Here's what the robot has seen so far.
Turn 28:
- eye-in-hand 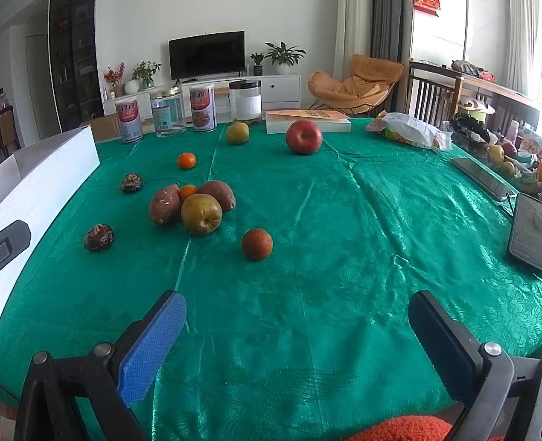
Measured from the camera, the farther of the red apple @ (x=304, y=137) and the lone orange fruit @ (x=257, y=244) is the red apple.
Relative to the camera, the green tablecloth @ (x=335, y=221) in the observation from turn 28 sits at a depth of 12.6 inches.
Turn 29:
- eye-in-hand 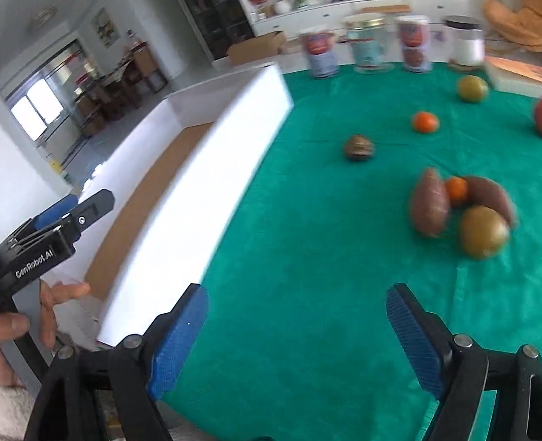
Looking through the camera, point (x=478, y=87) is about 11.1 inches away.
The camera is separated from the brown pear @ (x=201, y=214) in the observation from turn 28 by 11.3 inches.
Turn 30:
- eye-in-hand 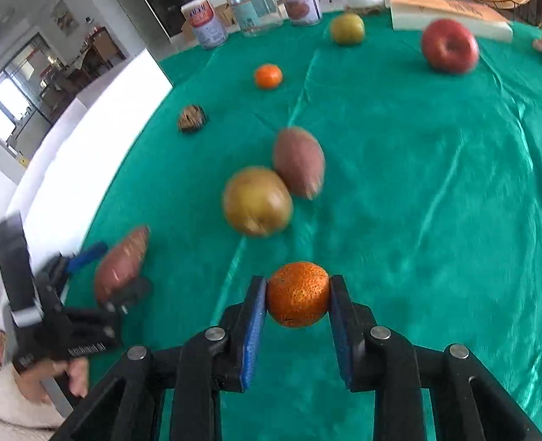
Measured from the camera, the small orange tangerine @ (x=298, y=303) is 4.1 inches away.
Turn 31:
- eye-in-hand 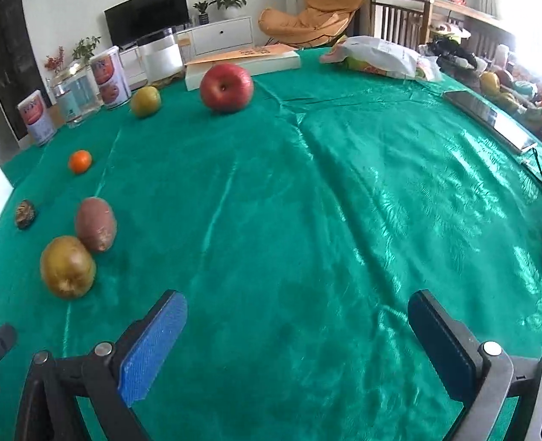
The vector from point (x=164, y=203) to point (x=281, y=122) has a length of 6.2 inches.
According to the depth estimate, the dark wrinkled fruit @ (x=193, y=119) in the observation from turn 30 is 11.6 inches from the camera.
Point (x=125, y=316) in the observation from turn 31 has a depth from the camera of 6.2 inches.
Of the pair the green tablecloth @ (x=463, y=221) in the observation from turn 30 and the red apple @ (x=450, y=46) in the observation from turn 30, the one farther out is the red apple.
